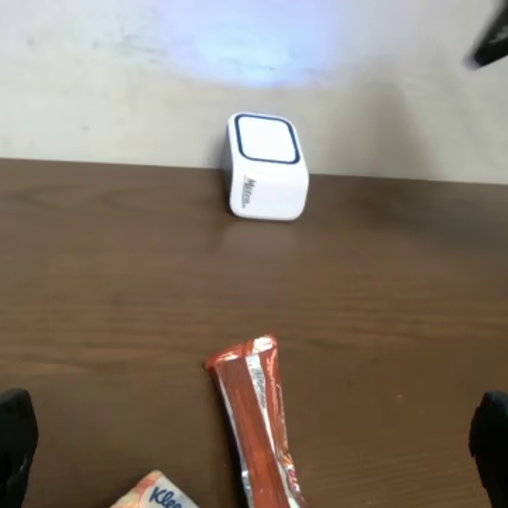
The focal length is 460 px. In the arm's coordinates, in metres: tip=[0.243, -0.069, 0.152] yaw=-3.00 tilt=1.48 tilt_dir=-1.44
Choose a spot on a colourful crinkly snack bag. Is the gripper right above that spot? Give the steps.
Colourful crinkly snack bag: pixel (242, 367)
Where the gripper would land: below the picture
Gap right in the picture: about 0.021 m
Gap up in the picture: about 0.158 m
Picture right, in the arm's axes = (cos(yaw), sin(yaw)) = (cos(-3.00), sin(-3.00)) = (-0.990, -0.141)
Picture up, in the arm's axes = (-sin(yaw), cos(yaw)) = (0.141, -0.990)
Move = gap right * picture right + gap up * picture up = 0.021 * (-0.990, -0.141) + 0.158 * (0.141, -0.990) = (0.001, -0.159) m
New position = tip + move = (0.243, -0.069) + (0.001, -0.159) = (0.244, -0.228) m
Distance to move = sqrt(0.001^2 + (-0.159)^2) = 0.159 m
Lined up (within 0.02 m)? 0.159 >= 0.02, so no
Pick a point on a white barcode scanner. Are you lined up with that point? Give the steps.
White barcode scanner: pixel (264, 167)
Where the gripper would land: below the picture
Gap right in the picture: about 0.031 m
Gap up in the picture: about 0.412 m
Picture right, in the arm's axes = (cos(yaw), sin(yaw)) = (cos(-3.00), sin(-3.00)) = (-0.990, -0.141)
Picture up, in the arm's axes = (-sin(yaw), cos(yaw)) = (0.141, -0.990)
Move = gap right * picture right + gap up * picture up = 0.031 * (-0.990, -0.141) + 0.412 * (0.141, -0.990) = (0.027, -0.412) m
New position = tip + move = (0.243, -0.069) + (0.027, -0.412) = (0.270, -0.481) m
Distance to move = sqrt(0.027^2 + (-0.412)^2) = 0.413 m
Lined up (within 0.02 m)? 0.413 >= 0.02, so no
